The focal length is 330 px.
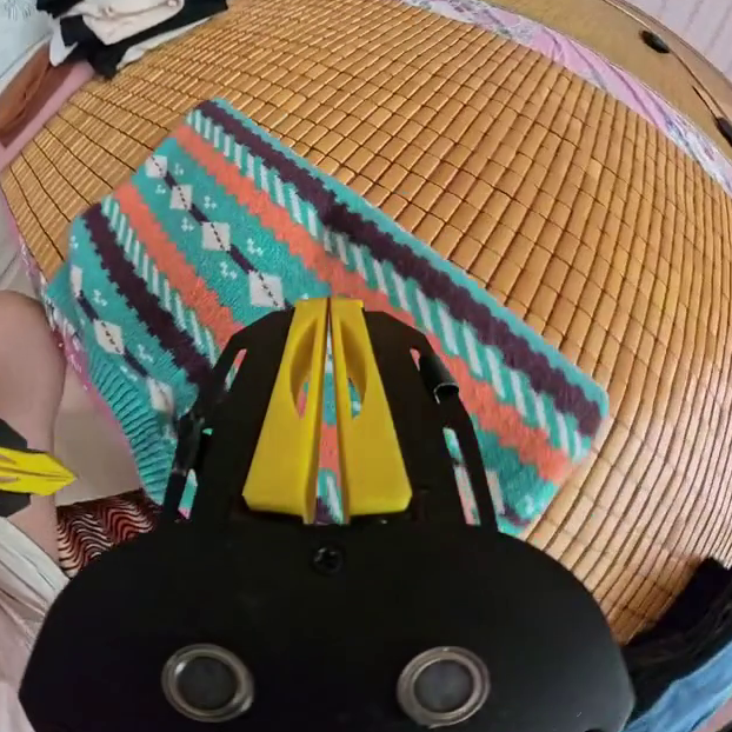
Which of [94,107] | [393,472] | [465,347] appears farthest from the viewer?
[94,107]

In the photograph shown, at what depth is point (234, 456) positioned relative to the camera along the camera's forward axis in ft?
0.225

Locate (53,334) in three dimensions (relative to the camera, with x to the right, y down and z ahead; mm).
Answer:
(-435, -21, 333)

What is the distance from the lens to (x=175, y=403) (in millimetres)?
284

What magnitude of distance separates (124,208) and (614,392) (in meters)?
0.630

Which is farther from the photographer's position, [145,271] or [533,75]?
[533,75]

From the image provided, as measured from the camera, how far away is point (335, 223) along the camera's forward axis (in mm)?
310

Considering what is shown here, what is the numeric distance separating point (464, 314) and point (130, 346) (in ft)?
1.111

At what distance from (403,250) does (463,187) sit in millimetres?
139

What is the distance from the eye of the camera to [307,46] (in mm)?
392

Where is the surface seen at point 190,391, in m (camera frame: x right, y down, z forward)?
(-0.164, 0.029, 0.285)

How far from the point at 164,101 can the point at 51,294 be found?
1.239ft

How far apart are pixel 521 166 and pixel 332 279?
0.303 metres

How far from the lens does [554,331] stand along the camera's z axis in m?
0.325

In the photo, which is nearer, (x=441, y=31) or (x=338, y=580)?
(x=338, y=580)

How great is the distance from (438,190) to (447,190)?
12 mm

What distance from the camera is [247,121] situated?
324mm

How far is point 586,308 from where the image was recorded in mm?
330

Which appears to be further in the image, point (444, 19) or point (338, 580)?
point (444, 19)

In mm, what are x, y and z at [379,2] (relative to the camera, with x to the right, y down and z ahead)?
(59, -763, 426)

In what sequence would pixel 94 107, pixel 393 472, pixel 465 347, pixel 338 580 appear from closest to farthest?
pixel 338 580, pixel 393 472, pixel 465 347, pixel 94 107

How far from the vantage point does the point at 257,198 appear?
0.314 m

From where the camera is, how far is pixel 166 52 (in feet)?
1.307
